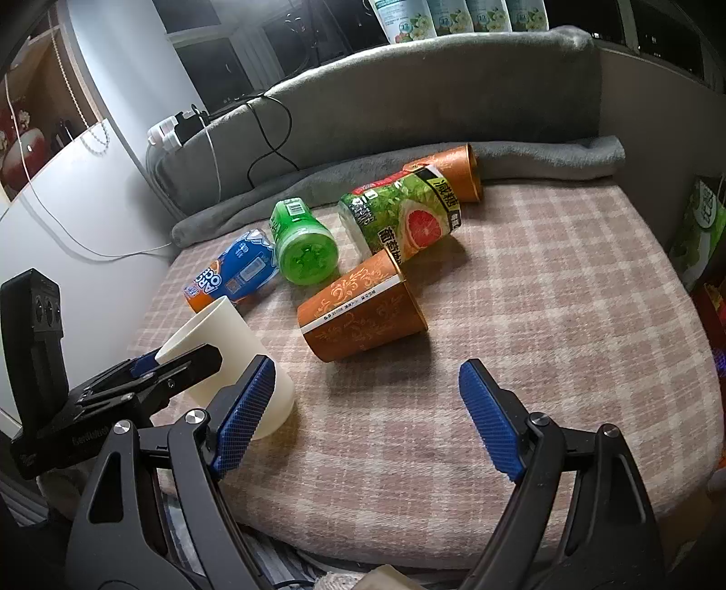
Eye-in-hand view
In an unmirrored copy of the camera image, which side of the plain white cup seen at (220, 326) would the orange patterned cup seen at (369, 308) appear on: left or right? Right.
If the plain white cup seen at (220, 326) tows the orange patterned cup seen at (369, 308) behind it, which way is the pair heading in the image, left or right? Left.
